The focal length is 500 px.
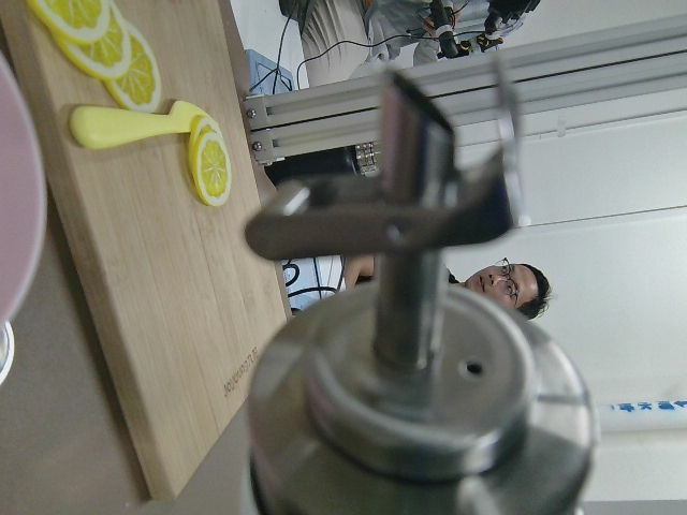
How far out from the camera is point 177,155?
13.82 inches

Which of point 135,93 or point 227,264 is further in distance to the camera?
point 227,264

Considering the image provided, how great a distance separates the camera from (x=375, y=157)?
25.87 inches

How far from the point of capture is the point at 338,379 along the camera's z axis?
0.455 ft

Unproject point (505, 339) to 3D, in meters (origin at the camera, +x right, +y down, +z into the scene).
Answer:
(0.047, 0.025, 0.147)

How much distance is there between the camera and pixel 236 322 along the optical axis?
0.41 metres

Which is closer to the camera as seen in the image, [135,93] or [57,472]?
[57,472]

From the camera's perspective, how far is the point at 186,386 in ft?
1.08

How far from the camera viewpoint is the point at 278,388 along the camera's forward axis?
0.485ft

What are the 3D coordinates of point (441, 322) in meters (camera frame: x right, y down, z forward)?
(0.030, 0.020, 0.152)

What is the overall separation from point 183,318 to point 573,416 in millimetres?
263

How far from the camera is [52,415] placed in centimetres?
24.2

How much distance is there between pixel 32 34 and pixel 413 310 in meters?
0.23

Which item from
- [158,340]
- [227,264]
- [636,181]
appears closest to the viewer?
[158,340]

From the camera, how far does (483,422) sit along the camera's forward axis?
0.12 m

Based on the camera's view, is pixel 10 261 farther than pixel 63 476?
No

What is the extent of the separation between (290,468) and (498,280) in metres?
1.54

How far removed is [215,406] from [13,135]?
11.67 inches

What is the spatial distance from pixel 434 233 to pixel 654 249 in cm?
258.9

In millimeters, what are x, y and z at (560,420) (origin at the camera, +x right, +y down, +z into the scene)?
(57, 43, 131)

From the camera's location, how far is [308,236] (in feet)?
0.40

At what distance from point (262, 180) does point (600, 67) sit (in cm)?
33.7

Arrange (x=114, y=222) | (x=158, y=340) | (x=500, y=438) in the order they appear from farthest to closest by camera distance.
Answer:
(x=158, y=340), (x=114, y=222), (x=500, y=438)
